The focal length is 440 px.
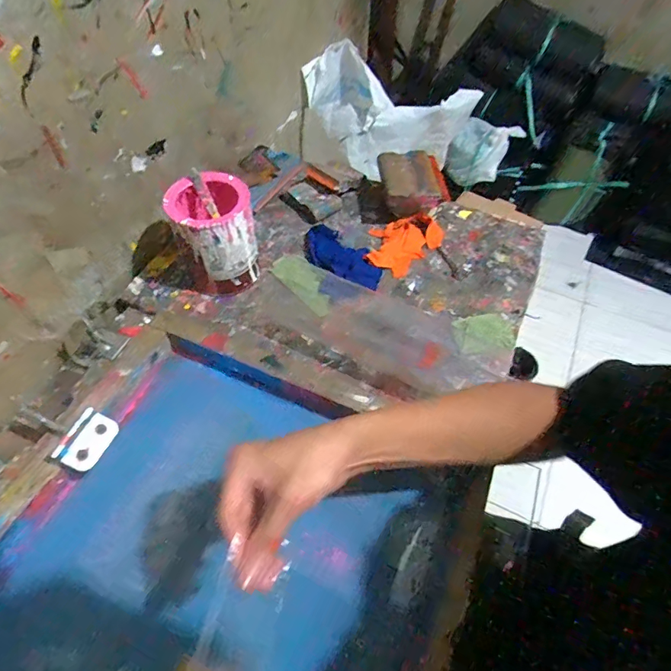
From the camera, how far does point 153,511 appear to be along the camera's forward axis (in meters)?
0.481

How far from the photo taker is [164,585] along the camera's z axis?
43.6 centimetres

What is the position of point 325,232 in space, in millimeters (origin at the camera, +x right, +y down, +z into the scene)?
(-17, -167, 710)

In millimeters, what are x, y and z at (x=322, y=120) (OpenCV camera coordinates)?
(-28, -469, 953)

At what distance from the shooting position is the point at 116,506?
480 mm

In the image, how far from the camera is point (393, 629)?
42.0cm

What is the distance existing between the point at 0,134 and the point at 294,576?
0.538m

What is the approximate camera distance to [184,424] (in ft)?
1.772

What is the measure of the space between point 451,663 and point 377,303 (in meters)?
0.425

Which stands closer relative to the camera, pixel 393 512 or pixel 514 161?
pixel 393 512

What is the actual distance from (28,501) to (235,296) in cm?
34.9

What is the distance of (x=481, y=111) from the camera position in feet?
5.062

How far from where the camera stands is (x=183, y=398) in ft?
1.843

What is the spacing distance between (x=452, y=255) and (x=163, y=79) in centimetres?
49.6

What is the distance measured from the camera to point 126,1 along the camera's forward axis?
50.8cm

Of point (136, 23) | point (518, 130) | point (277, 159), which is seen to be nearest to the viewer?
point (136, 23)

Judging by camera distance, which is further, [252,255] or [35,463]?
[252,255]

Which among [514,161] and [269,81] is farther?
[514,161]

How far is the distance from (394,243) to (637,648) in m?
0.564

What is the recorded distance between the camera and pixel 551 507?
0.606m

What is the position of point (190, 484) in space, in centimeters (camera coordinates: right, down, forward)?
(-16.6, 17.0, 49.6)

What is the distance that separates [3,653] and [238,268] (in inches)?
18.73

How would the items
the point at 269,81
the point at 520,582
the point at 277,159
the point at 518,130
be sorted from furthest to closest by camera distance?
the point at 518,130 > the point at 269,81 > the point at 277,159 > the point at 520,582
